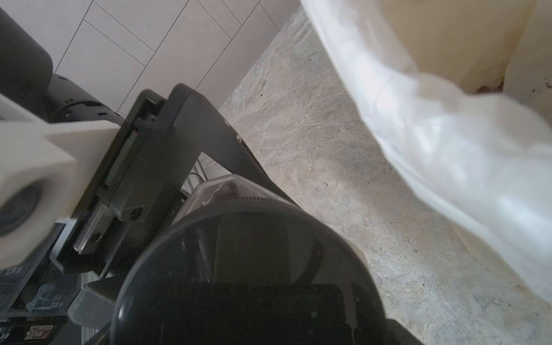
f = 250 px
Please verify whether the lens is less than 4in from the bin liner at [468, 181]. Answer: yes
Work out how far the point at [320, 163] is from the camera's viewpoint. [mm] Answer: 434mm
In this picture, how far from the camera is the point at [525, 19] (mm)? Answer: 243mm
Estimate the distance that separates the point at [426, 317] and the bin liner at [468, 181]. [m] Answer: 0.310m
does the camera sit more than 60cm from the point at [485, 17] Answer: no
